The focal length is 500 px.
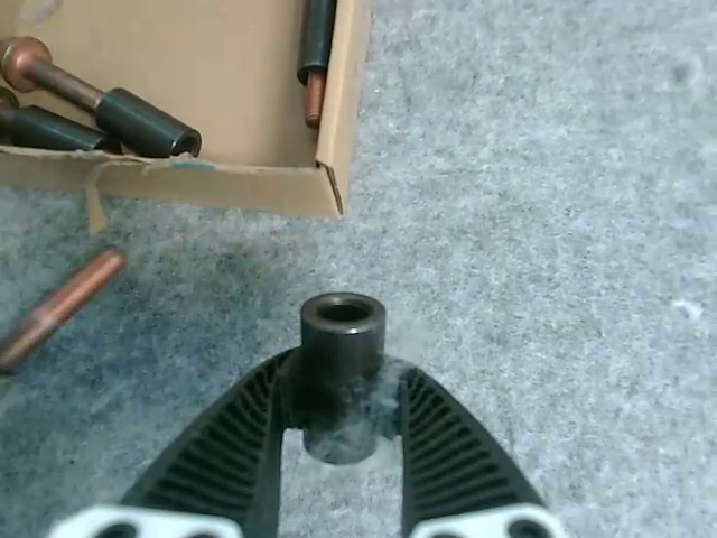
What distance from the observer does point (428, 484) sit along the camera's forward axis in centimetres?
8.7

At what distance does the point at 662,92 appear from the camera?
0.650 ft

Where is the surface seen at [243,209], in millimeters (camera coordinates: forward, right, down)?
(195, -49, -23)

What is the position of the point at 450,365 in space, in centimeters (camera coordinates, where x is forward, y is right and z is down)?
(18.2, 2.9, 3.5)

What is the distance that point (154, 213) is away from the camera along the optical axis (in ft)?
0.64

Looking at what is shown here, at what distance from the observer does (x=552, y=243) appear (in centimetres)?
18.8

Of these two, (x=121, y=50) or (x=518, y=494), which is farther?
(x=121, y=50)

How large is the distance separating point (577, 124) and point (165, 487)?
18.5cm

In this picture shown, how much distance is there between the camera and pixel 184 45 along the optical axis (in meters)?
0.21

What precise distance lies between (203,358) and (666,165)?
188 mm

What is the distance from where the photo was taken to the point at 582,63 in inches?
7.94

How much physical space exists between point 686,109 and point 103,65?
232 mm

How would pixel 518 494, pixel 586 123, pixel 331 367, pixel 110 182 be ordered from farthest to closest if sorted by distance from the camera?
1. pixel 586 123
2. pixel 110 182
3. pixel 331 367
4. pixel 518 494

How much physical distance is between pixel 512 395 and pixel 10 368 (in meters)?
0.18

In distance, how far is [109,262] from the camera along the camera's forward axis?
0.19 metres

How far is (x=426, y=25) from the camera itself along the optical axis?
207 millimetres

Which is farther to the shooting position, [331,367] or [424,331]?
[424,331]
